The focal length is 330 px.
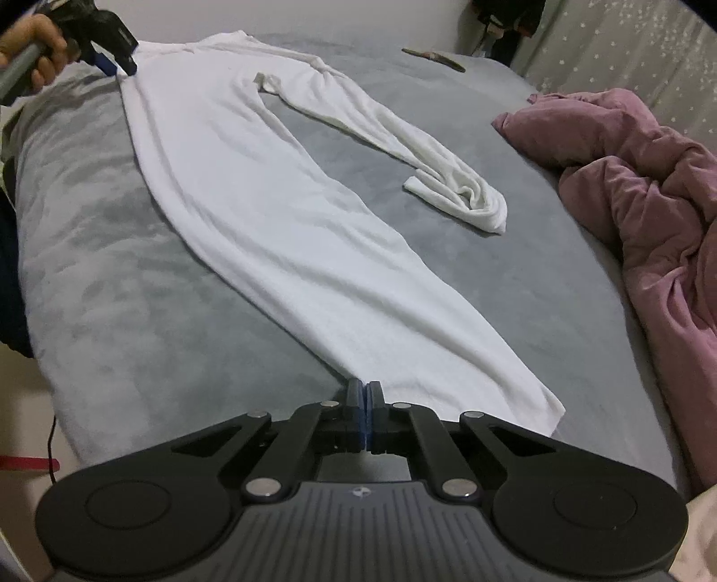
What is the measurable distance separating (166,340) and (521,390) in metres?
0.201

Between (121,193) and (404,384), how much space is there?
0.237 metres

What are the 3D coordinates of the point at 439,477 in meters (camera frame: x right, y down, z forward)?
(0.016, 0.033, 0.058)

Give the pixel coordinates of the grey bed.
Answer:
[112,278]

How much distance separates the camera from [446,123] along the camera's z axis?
43.1 cm

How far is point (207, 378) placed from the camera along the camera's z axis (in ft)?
0.471

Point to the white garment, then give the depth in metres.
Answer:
(251, 188), 0.227 metres

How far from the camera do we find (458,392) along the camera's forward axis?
0.565 feet

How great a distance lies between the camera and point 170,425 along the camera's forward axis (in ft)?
0.412

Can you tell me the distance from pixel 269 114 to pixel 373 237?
0.633 ft

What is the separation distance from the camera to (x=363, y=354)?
0.569 feet

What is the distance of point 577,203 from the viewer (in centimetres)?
37.8

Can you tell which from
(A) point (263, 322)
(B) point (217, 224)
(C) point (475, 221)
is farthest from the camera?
(C) point (475, 221)

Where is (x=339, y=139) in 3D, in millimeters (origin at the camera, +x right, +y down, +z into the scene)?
(-22, -174, 310)

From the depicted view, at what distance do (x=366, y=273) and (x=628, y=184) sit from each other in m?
0.363

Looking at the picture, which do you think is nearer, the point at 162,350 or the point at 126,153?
the point at 162,350

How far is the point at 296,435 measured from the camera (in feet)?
0.255

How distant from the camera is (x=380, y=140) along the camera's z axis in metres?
0.325

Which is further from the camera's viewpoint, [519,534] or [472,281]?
[472,281]
